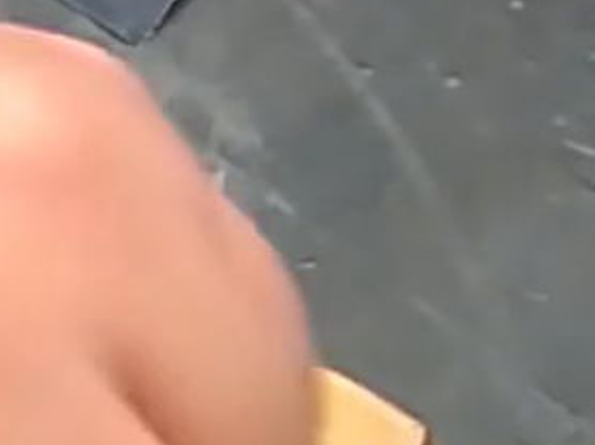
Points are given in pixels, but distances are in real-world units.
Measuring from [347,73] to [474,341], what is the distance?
50mm

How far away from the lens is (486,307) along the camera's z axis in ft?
0.728

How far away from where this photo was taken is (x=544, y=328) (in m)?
0.220

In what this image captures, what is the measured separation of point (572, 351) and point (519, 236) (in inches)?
0.78

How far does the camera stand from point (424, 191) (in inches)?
9.12

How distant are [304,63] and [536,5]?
0.040 metres

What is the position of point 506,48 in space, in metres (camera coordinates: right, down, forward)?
(0.034, -0.028, 0.244)

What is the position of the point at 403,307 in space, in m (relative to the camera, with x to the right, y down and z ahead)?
(0.015, 0.012, 0.223)

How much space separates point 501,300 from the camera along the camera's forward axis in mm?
222

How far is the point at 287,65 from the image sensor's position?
243mm

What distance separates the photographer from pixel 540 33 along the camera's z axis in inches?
9.67

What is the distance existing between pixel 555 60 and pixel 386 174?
0.034 meters

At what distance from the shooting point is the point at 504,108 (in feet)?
0.779

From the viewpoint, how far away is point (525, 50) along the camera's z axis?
244 mm

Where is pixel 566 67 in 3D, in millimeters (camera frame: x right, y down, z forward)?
(43, -25, 242)

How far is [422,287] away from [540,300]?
17 millimetres

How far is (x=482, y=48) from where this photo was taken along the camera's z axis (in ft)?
0.802
